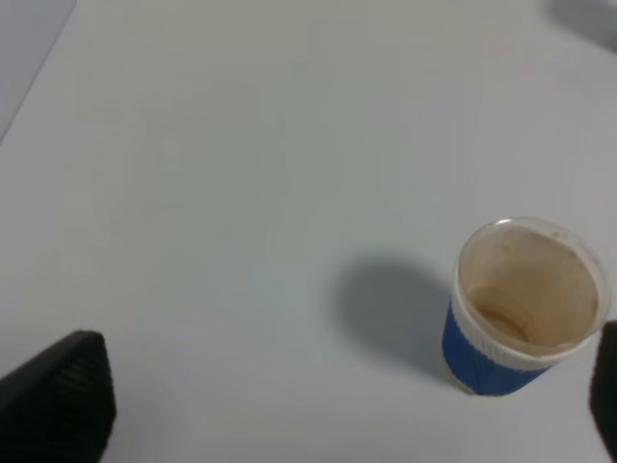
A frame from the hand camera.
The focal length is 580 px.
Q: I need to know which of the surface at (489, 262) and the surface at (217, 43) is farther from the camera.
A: surface at (217, 43)
